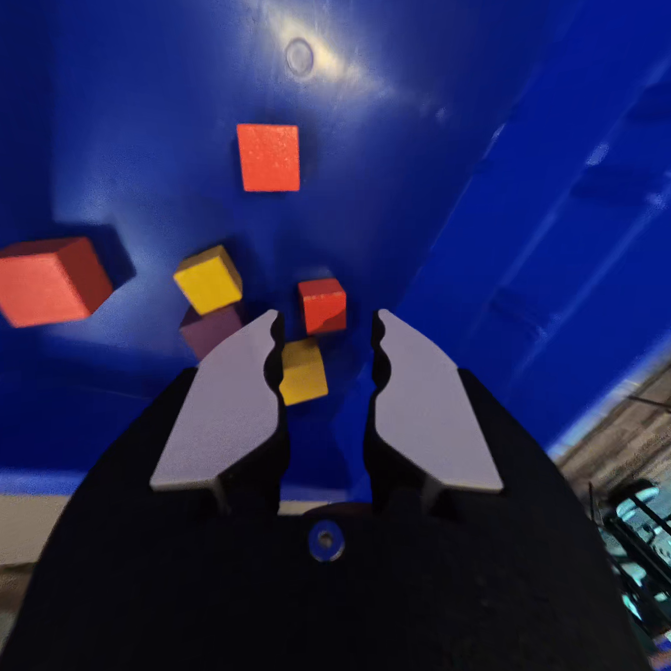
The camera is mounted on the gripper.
The distance from the camera to point <246, 643> is 4 centimeters.
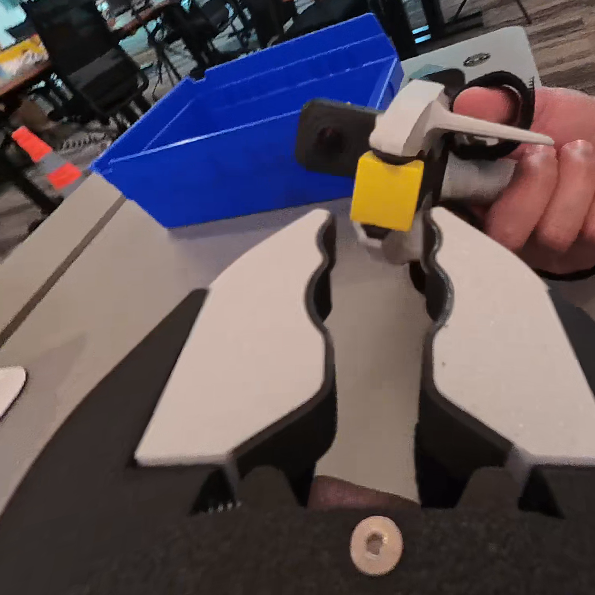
The distance from the camera to point <458, 83> is 17 centimeters.
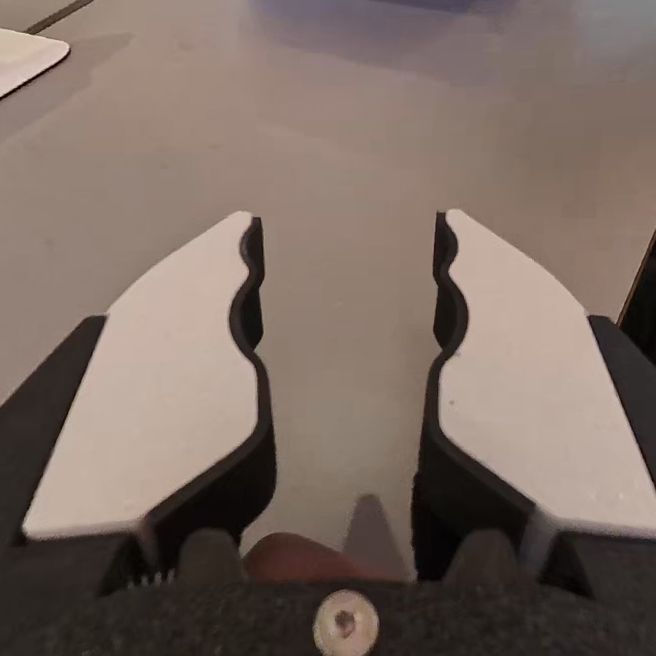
The distance from the camera to point <548, 428> is 7 centimeters.
